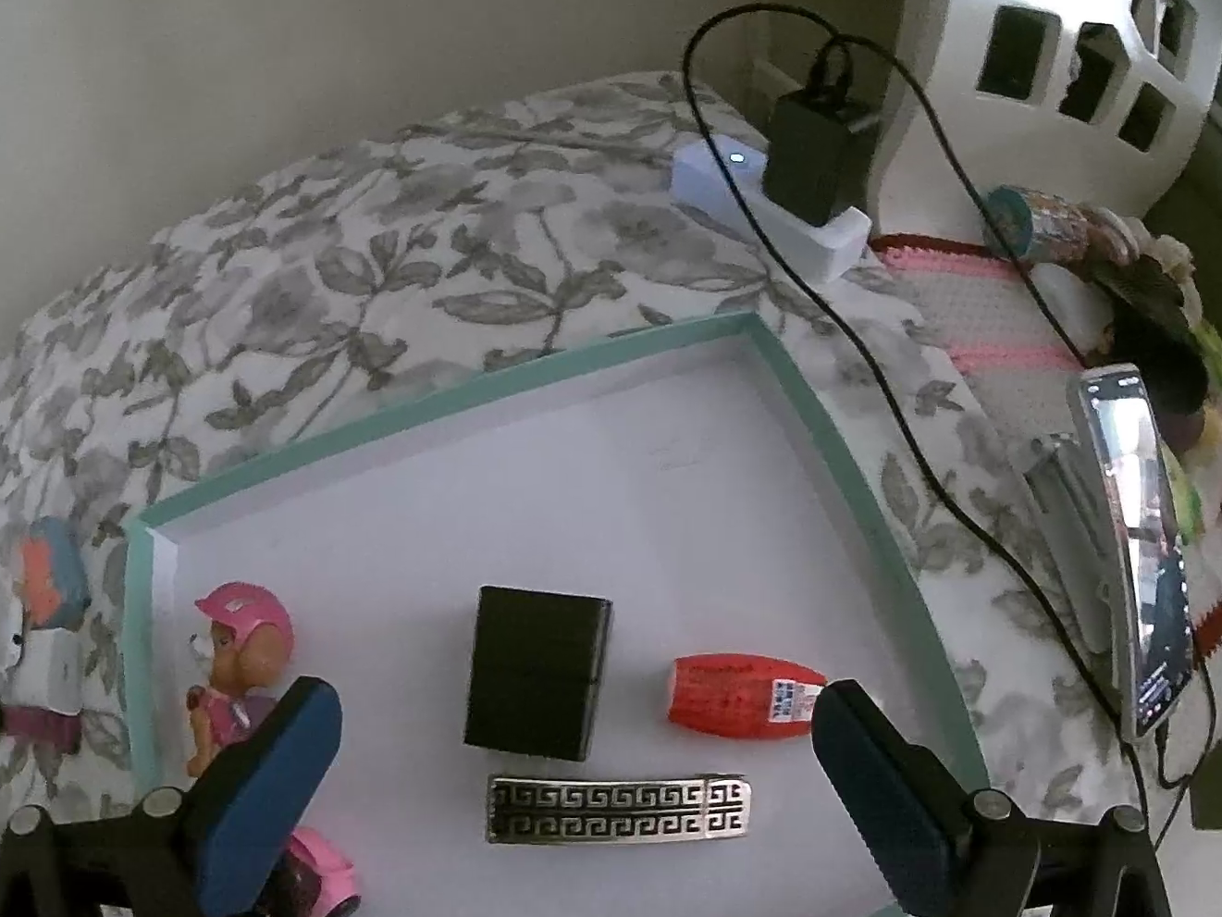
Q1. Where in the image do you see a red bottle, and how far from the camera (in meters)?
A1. (732, 689), 0.17 m

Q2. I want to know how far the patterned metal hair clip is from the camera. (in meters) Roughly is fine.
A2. 0.15 m

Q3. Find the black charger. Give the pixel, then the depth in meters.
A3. (815, 151), 0.21 m

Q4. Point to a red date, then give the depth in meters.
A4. red date not found

